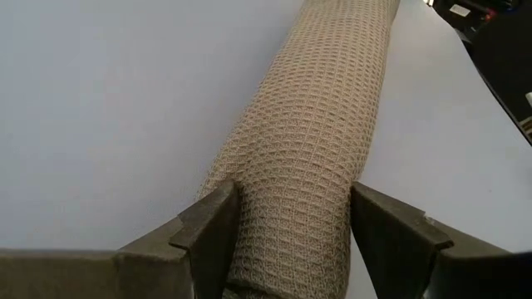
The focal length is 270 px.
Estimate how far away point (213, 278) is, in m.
0.07
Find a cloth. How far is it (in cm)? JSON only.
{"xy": [293, 154], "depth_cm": 10.2}
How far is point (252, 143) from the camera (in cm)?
10.9
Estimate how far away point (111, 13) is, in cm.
14.8
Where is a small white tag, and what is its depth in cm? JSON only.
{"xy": [464, 12], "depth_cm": 50.3}
